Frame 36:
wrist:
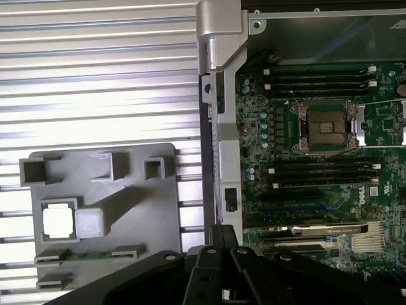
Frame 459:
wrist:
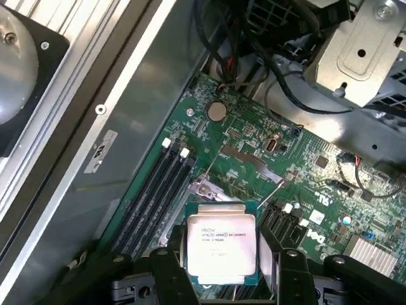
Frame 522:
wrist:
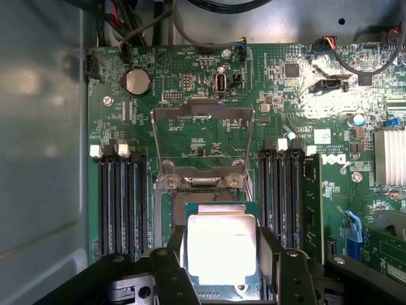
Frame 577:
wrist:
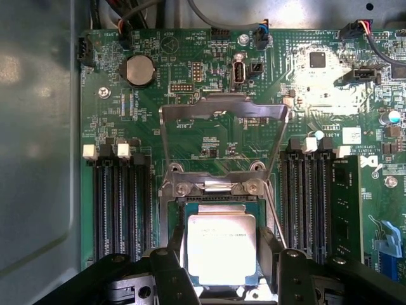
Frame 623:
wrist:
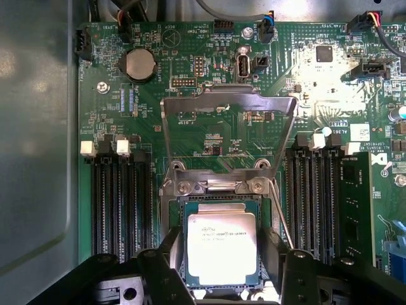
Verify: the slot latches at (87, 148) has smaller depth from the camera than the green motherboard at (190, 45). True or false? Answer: true
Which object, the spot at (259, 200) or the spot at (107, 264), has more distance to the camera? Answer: the spot at (259, 200)
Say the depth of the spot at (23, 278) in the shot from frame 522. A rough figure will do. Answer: 129 mm
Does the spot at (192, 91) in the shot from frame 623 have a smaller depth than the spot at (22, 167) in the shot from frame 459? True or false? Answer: true
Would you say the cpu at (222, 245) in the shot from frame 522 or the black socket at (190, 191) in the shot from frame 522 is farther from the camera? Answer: the black socket
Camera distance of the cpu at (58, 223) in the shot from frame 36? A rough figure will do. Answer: 353 mm
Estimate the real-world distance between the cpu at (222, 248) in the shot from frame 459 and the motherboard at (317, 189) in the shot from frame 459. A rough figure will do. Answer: 164 mm
